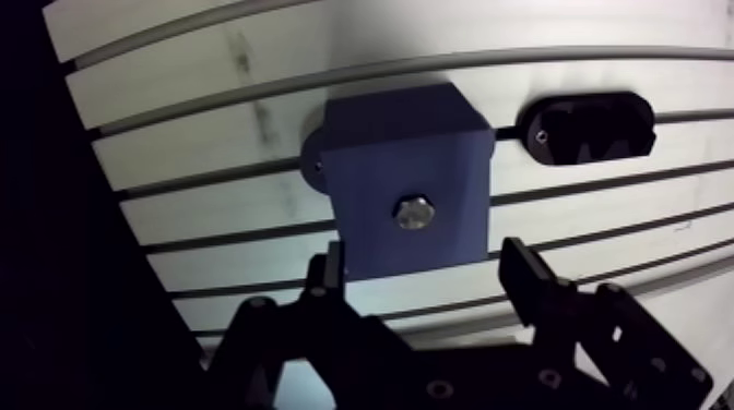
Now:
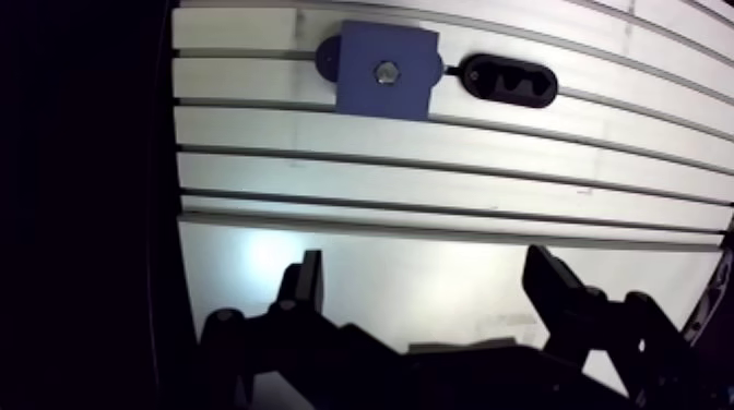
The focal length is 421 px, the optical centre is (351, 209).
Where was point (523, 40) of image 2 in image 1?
[601, 63]
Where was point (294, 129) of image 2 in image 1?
[303, 254]
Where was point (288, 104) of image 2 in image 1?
[286, 225]
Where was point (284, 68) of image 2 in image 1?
[265, 185]
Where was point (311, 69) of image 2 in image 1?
[300, 180]
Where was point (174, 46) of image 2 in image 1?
[113, 188]
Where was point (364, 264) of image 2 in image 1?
hidden
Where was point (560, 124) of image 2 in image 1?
[653, 161]
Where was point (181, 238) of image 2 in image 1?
hidden
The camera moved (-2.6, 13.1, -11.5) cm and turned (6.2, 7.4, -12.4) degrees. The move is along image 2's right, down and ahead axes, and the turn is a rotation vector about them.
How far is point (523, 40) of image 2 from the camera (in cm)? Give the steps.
In image 1: (601, 63)
Lens distortion: too large to triangulate
Depth by eye: about 36.2 cm
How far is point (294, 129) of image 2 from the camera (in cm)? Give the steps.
In image 1: (303, 254)
Lens distortion: small
With the camera's turn undone = (303, 254) rotated by (-6.2, -7.4, 12.4) degrees = (232, 284)
Shift in y = 284 - 129 = 155 px
Pixels from centre = 284 - 209 = 75 px
Depth = (focal length * move down - pixels from centre * move ahead) / shift = (421 * 13.1 - 75 * (-11.5)) / 155 = (5515.1 - (-862.5)) / 155 = 6377.6 / 155 = 41.1 cm
